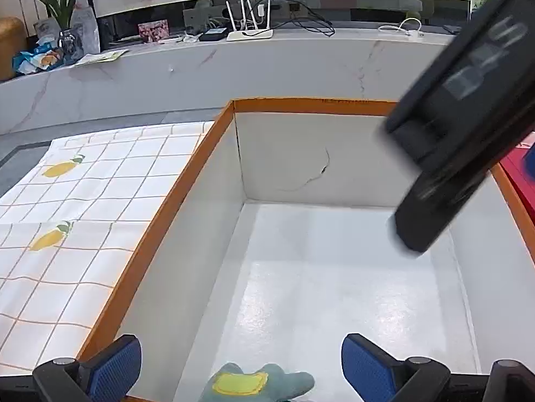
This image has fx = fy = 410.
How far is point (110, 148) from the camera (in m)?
0.59
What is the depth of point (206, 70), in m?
1.66
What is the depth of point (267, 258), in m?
0.36
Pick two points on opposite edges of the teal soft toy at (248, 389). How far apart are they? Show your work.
Physical span ≈ 5.5 cm
Edges: (206, 383), (297, 396)
Span in pixels = sqrt((297 - 206)^2 + (396 - 383)^2) = 92 px
